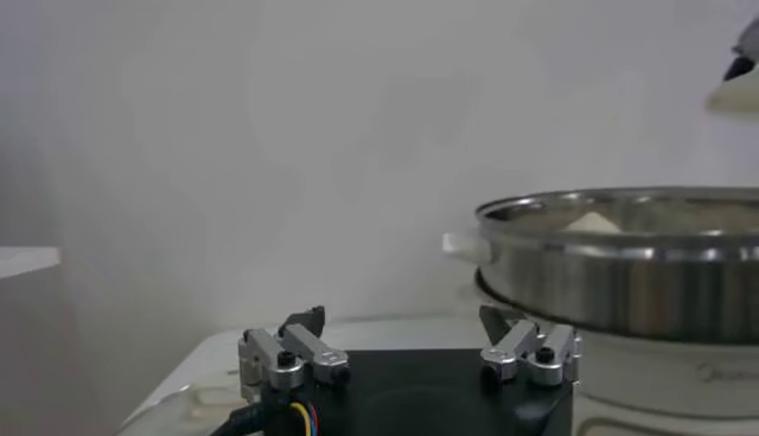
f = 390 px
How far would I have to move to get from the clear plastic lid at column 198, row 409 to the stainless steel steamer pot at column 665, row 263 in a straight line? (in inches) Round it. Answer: 17
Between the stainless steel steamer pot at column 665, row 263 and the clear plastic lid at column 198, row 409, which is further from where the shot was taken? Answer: clear plastic lid
